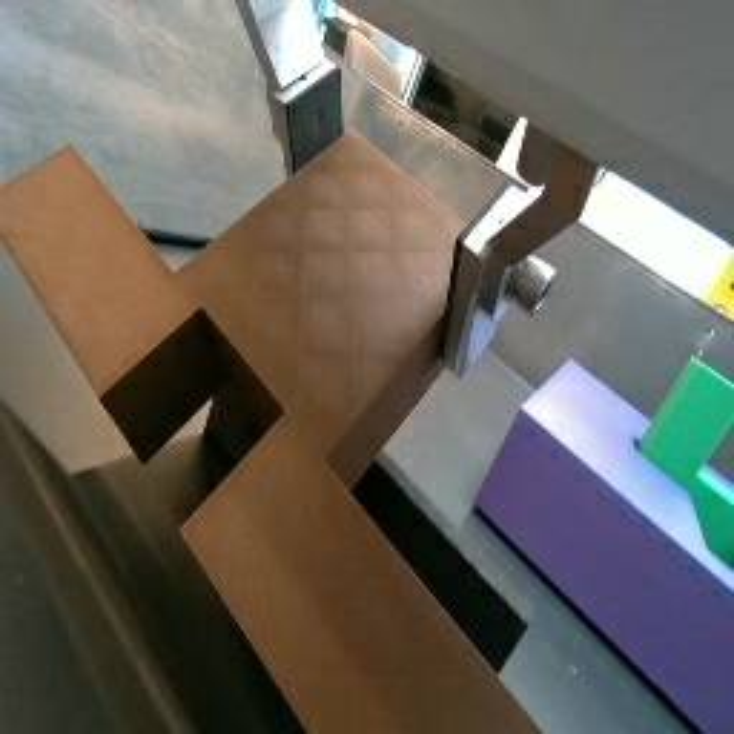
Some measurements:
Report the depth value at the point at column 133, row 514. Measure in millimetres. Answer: 137 millimetres or so.
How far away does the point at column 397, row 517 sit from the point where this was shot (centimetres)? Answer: Estimated at 13.4 centimetres.
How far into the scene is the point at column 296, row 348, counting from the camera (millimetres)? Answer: I'd say 115 millimetres.
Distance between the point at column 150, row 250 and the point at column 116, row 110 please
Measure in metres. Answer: Just about 0.205 metres.
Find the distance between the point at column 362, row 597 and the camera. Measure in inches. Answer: 3.5 inches or so.
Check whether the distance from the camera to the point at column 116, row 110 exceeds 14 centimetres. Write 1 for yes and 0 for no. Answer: 1
